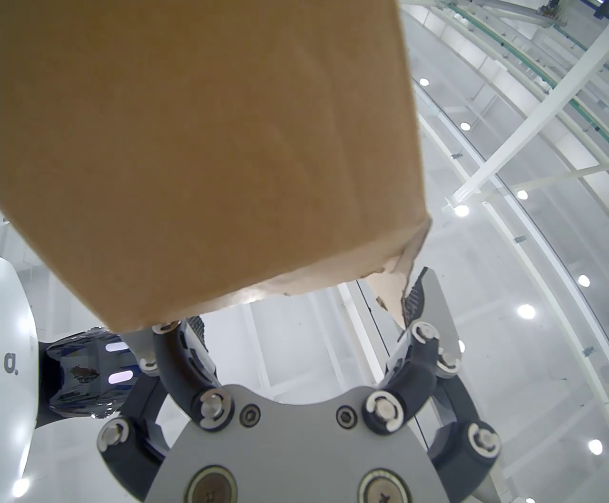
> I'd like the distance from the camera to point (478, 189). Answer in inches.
139.7in
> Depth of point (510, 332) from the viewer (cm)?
327.4cm
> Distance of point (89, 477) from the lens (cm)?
274.8cm
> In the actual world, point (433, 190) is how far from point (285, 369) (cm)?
423.9cm
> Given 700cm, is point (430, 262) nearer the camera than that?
Yes
